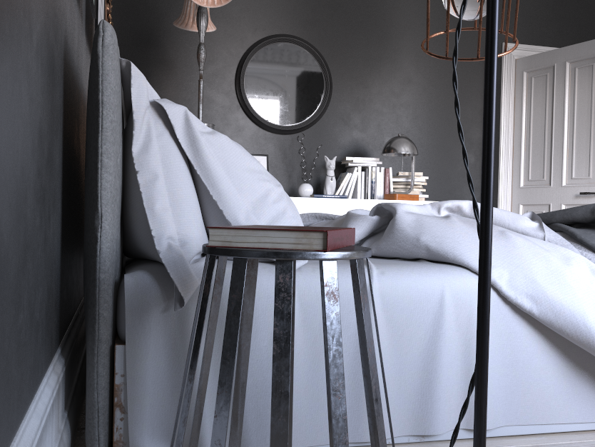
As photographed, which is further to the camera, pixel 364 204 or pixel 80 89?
pixel 364 204

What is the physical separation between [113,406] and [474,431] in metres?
1.56

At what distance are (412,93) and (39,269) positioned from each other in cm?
528

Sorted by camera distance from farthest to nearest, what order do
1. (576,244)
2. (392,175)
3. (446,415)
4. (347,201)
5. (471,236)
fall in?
1. (392,175)
2. (347,201)
3. (576,244)
4. (471,236)
5. (446,415)

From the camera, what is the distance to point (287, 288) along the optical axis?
132cm

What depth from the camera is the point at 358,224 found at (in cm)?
248

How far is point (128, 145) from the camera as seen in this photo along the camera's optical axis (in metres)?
2.00

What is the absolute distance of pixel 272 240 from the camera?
1.36m

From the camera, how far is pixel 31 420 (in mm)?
1304

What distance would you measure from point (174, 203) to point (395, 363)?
88 cm

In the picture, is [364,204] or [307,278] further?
[364,204]

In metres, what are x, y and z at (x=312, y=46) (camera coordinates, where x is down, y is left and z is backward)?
(-1.66, -0.14, -5.93)

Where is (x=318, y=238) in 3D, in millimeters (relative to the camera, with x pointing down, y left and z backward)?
(31, -44, -1336)

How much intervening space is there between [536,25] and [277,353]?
248 inches

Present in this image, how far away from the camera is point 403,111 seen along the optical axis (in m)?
6.22

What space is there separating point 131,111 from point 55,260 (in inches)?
21.7

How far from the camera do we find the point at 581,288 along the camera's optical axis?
2.14 m

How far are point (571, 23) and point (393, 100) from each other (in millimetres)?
2191

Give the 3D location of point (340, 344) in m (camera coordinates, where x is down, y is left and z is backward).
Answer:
(0.25, -0.09, -1.33)

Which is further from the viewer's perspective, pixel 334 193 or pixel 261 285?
pixel 334 193

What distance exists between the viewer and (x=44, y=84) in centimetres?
147

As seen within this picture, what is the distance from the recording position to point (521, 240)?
7.45ft

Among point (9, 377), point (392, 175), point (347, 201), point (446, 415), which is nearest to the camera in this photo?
point (9, 377)
